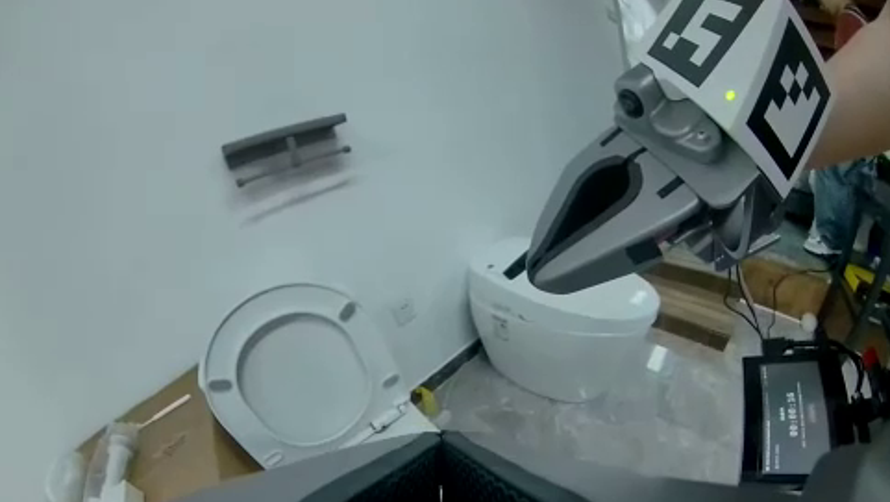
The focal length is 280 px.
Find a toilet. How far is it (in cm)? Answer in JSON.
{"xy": [563, 347], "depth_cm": 85.0}
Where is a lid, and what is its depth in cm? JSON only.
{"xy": [300, 373], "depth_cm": 53.3}
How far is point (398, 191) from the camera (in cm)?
84.9
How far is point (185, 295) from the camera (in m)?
0.540
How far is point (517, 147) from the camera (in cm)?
114.4
